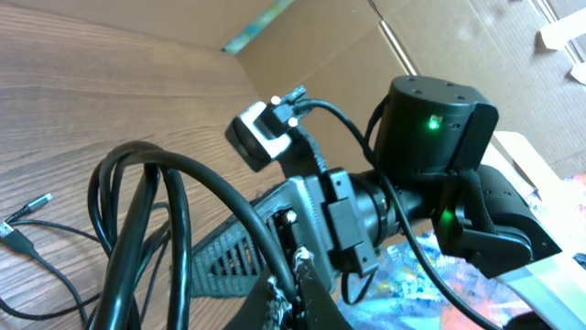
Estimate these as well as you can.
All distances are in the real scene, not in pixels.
Prompt: Can you estimate how far the spot at pixel [30, 202] is from the spot at pixel [273, 90]?
Response: 74.4 cm.

Prompt: depth from camera for the spot at pixel [286, 213]
Response: 16.5 cm.

Prompt: What distance is the spot at pixel [538, 257] from the camera at?
Response: 22.4 cm.

Prompt: Tell which is farther away: the spot at pixel [514, 231] or the spot at pixel [30, 202].
Response: The spot at pixel [30, 202].

Prompt: What's the camera's distance to the spot at pixel [53, 269]?
Response: 34.1 cm.

Prompt: If you stretched a string from the spot at pixel [53, 269] straight to the spot at pixel [286, 213], how long would it be?
Response: 33.9 cm.

Prompt: What's the depth of the spot at pixel [273, 90] in this frame?
Response: 99.3 cm.

